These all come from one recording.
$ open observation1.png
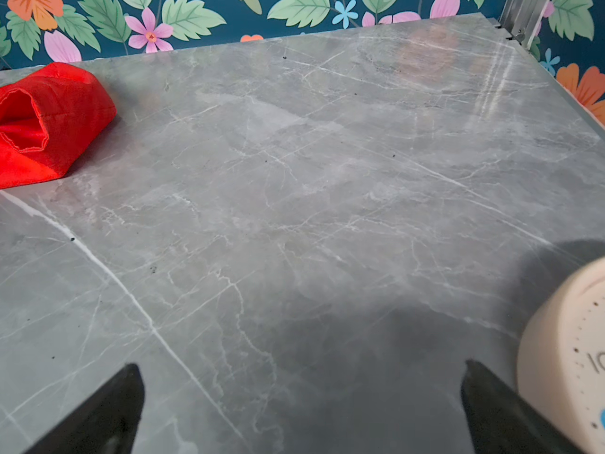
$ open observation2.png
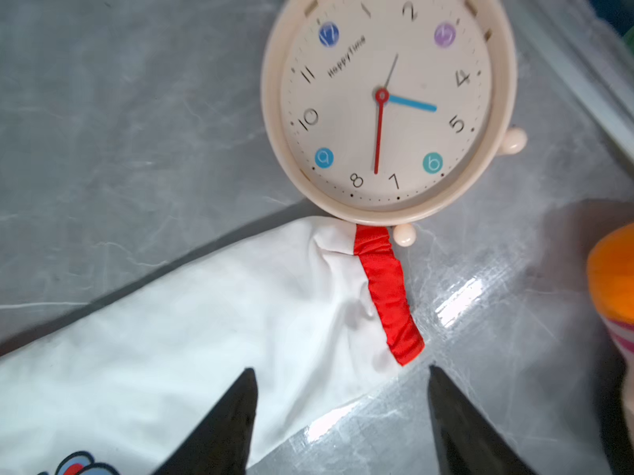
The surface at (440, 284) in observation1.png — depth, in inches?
7.6
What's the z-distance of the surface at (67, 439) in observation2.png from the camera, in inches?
9.1
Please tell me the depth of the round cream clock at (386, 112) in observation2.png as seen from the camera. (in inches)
5.3
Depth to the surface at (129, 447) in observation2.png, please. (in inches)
8.6
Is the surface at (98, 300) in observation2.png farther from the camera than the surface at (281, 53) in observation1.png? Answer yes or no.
No
